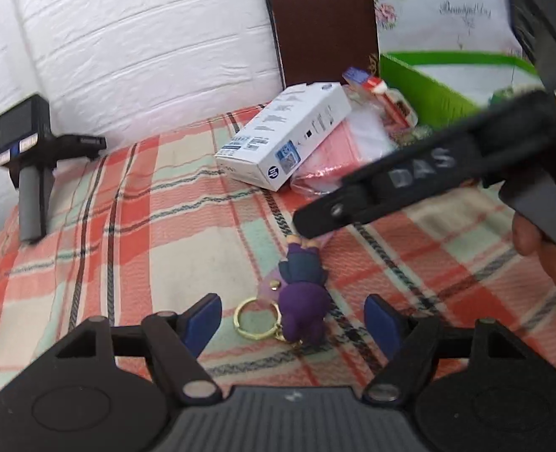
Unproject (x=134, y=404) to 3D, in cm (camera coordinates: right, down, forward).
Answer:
(-3.0, 3.7, 5.3)

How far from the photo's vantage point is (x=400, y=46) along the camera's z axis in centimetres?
45.7

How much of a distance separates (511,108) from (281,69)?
42.0 cm

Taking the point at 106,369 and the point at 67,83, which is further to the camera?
the point at 67,83

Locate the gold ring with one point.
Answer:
(256, 317)

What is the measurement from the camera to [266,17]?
0.399 m

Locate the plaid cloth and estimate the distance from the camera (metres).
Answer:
(152, 208), 0.278 metres

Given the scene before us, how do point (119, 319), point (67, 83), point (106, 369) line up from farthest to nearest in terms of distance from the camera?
point (67, 83) → point (119, 319) → point (106, 369)

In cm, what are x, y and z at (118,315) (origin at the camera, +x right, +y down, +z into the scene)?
(-11.4, 6.3, 19.6)

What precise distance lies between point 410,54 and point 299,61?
0.175 meters

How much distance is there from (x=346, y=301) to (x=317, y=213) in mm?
78

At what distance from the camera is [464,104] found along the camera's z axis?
0.726 ft

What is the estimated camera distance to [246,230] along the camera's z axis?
9.44 inches

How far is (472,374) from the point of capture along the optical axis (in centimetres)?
5.8

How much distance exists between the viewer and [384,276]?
0.190 metres

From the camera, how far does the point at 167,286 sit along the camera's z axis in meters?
0.209

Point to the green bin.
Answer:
(421, 82)

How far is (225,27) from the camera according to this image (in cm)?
39.2

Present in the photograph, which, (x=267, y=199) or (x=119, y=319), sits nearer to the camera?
(x=119, y=319)

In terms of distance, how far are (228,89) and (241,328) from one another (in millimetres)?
391
